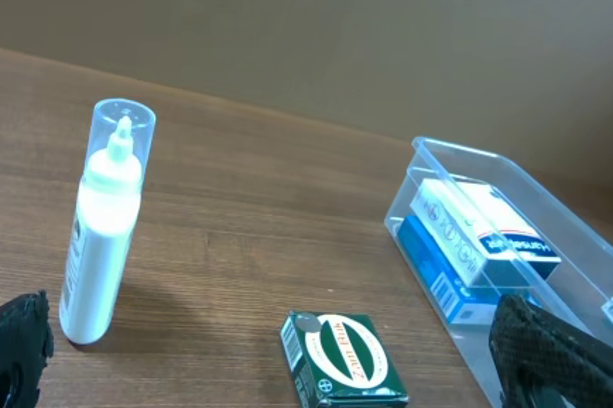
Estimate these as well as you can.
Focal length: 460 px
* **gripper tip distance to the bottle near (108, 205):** 146 millimeters
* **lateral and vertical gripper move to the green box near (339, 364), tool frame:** right: 40 millimeters, then down: 164 millimeters
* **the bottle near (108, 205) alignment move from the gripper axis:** left: 79 millimeters, then down: 46 millimeters
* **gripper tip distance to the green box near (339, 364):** 209 millimeters
